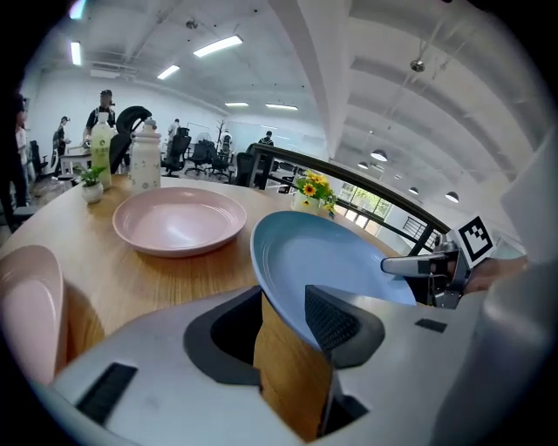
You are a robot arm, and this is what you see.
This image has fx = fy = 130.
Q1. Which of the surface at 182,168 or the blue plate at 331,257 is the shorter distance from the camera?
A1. The blue plate at 331,257.

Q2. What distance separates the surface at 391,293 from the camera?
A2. 0.14 m.

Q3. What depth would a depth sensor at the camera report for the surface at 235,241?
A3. 0.24 m.

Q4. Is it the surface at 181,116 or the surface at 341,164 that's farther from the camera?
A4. The surface at 341,164.

